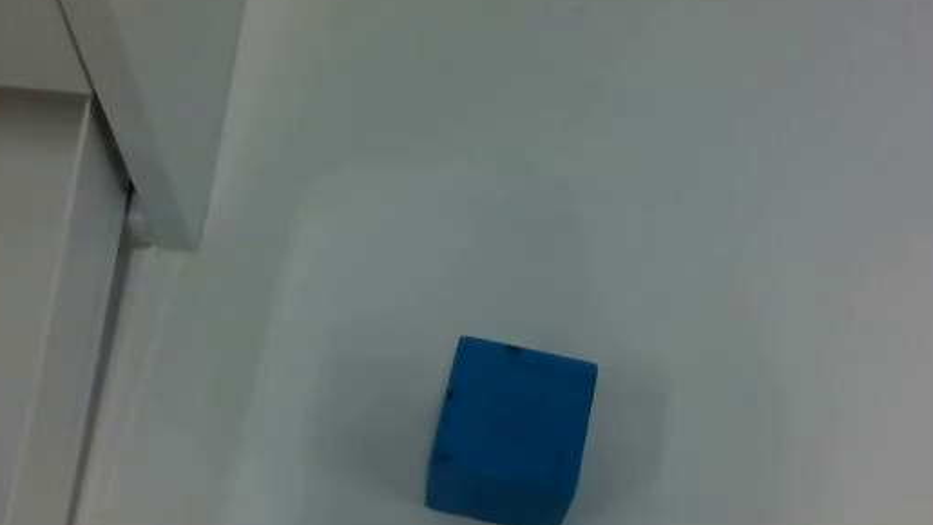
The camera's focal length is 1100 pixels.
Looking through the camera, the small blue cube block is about 0.37 meters away.
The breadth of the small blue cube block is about 0.05 meters.
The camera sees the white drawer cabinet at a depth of 0.38 meters.
